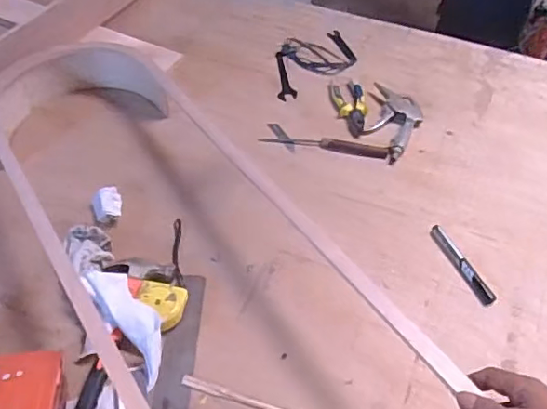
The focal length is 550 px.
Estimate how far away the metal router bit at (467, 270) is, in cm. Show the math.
Opposite edges: (431, 227), (492, 304)
True size parallel to the image plane ≈ 14.6 cm
Size in pixels = √((492 - 431)² + (304 - 227)²) = 98 px
Distance from the camera = focal length · true size / size in pixels = 550 · 14.6 / 98 = 81.9 cm
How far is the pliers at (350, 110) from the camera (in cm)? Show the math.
Opposite edges: (347, 83), (358, 137)
True size parallel to the image plane ≈ 10.3 cm
Size in pixels = √((358 - 347)² + (137 - 83)²) = 55 px
Distance from the camera = focal length · true size / size in pixels = 550 · 10.3 / 55 = 103.0 cm
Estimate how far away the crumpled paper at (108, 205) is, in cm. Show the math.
Opposite edges: (106, 186), (106, 224)
True size parallel to the image plane ≈ 6.1 cm
Size in pixels = 224 - 186 = 38 px
Distance from the camera = focal length · true size / size in pixels = 550 · 6.1 / 38 = 88.3 cm
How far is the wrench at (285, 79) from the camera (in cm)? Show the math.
Opposite edges: (279, 51), (293, 98)
True size parallel to the image plane ≈ 10.0 cm
Size in pixels = √((293 - 279)² + (98 - 51)²) = 49 px
Distance from the camera = focal length · true size / size in pixels = 550 · 10.0 / 49 = 112.2 cm
